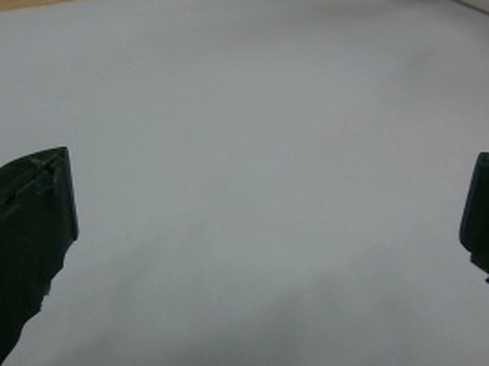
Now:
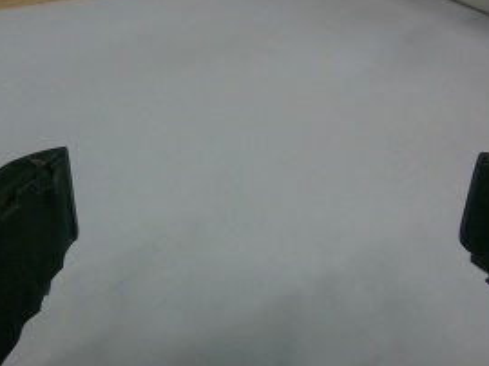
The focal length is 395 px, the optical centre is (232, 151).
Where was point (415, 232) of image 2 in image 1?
[422, 235]
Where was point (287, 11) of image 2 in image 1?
[292, 13]
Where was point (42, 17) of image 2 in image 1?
[48, 18]
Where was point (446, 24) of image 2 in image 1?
[452, 26]
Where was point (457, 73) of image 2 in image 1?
[463, 75]
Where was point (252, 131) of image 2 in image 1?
[258, 132]
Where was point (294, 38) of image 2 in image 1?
[299, 40]
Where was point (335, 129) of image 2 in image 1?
[341, 131]
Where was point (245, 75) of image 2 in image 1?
[250, 76]
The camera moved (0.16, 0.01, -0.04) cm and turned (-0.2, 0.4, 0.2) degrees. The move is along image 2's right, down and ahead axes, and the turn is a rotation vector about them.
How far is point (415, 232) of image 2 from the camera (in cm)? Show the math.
Same point in image 1: (422, 235)
Lens distortion: small
With the camera's turn undone = (422, 235) rotated by (0.2, -0.4, -0.2) degrees = (419, 233)
Parallax in x = 419 - 415 = 4 px, too small to triangulate
Depth by eye ≈ 18.2 cm
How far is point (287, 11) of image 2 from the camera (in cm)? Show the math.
Same point in image 1: (292, 13)
Lens distortion: small
With the camera's turn undone = (292, 13) rotated by (0.2, -0.4, -0.2) degrees = (289, 11)
Parallax in x = 289 - 287 = 2 px, too small to triangulate
Depth by eye ≈ 37.0 cm
